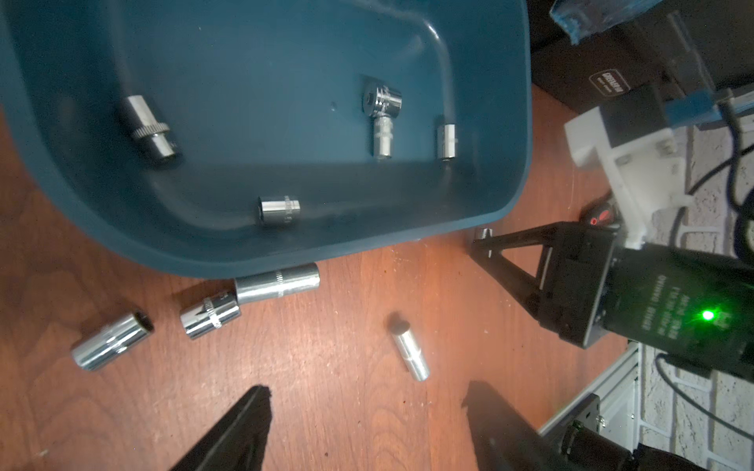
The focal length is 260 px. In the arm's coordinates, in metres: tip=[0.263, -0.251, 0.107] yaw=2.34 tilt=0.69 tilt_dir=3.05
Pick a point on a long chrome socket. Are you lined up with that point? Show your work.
Long chrome socket: pixel (277, 283)
Going straight down, the gripper lands at: (297, 313)
Gap right in the picture ~ -0.016 m
Gap up in the picture ~ 0.024 m
Picture right, in the arm's axes = (cos(yaw), sin(yaw)) = (cos(2.34), sin(2.34)) = (-0.696, 0.718)
Picture up, in the arm's axes = (-sin(yaw), cos(yaw)) = (-0.718, -0.696)
Move = gap right * picture right + gap up * picture up = -0.016 * (-0.696, 0.718) + 0.024 * (-0.718, -0.696) = (-0.006, -0.028) m
Target = tip + move = (0.263, -0.251) + (-0.006, -0.028) = (0.257, -0.279) m
Distance to move = sqrt((-0.006)**2 + (-0.028)**2) = 0.029 m
Lined up (within 0.02 m)? 0.029 >= 0.02, so no
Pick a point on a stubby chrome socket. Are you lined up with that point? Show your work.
Stubby chrome socket: pixel (210, 316)
Going straight down, the gripper lands at: (297, 313)
Gap right in the picture ~ -0.050 m
Gap up in the picture ~ 0.012 m
Picture right, in the arm's axes = (cos(yaw), sin(yaw)) = (cos(2.34), sin(2.34)) = (-0.696, 0.718)
Picture up, in the arm's axes = (-sin(yaw), cos(yaw)) = (-0.718, -0.696)
Move = gap right * picture right + gap up * picture up = -0.050 * (-0.696, 0.718) + 0.012 * (-0.718, -0.696) = (0.026, -0.044) m
Target = tip + move = (0.263, -0.251) + (0.026, -0.044) = (0.289, -0.295) m
Distance to move = sqrt(0.026**2 + (-0.044)**2) = 0.051 m
Lined up (within 0.02 m)? 0.051 >= 0.02, so no
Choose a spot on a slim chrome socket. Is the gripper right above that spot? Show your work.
Slim chrome socket: pixel (410, 346)
Going straight down, the gripper lands at: (297, 313)
Gap right in the picture ~ 0.086 m
Gap up in the picture ~ -0.035 m
Picture right, in the arm's axes = (cos(yaw), sin(yaw)) = (cos(2.34), sin(2.34)) = (-0.696, 0.718)
Picture up, in the arm's axes = (-sin(yaw), cos(yaw)) = (-0.718, -0.696)
Move = gap right * picture right + gap up * picture up = 0.086 * (-0.696, 0.718) + (-0.035) * (-0.718, -0.696) = (-0.035, 0.086) m
Target = tip + move = (0.263, -0.251) + (-0.035, 0.086) = (0.228, -0.165) m
Distance to move = sqrt((-0.035)**2 + 0.086**2) = 0.093 m
Lined up (within 0.02 m)? 0.093 >= 0.02, so no
